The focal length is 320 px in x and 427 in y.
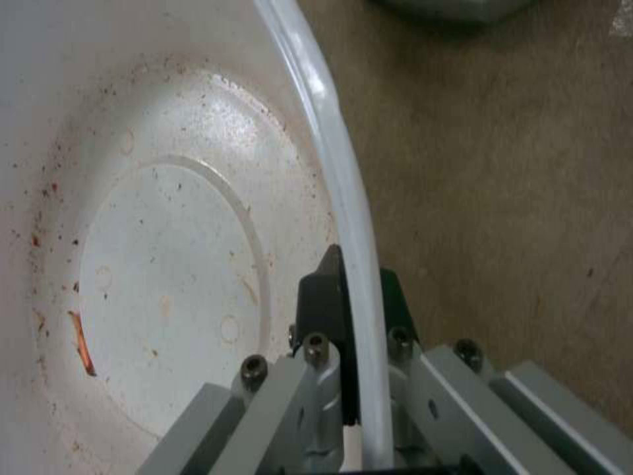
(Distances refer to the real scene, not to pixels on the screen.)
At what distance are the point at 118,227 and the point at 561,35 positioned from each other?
67.9cm

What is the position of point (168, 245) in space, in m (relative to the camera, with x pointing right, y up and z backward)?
(-0.082, -0.003, -0.178)

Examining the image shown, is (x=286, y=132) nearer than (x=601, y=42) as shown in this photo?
Yes

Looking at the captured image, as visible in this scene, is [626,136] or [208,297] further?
[626,136]

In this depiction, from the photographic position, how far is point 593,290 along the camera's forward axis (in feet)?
1.728

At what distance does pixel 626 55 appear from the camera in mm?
500

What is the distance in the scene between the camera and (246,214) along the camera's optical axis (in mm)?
173

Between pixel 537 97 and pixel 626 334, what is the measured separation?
12.77 inches

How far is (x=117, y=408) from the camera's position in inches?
7.17

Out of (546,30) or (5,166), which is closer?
(5,166)

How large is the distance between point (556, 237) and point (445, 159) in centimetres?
21.0

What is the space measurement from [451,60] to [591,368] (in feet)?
1.535

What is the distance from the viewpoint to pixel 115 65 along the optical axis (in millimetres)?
169

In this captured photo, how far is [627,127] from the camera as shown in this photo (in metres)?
0.503

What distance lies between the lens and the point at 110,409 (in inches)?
7.17

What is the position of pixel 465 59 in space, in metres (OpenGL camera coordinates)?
(0.277, 0.247, -0.588)

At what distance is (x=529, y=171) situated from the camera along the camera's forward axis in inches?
21.89

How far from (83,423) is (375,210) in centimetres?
56.5

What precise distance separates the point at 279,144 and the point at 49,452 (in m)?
0.178

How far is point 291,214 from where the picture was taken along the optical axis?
168 millimetres

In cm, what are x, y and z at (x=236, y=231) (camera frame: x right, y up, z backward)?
(-4.3, 0.3, -17.4)
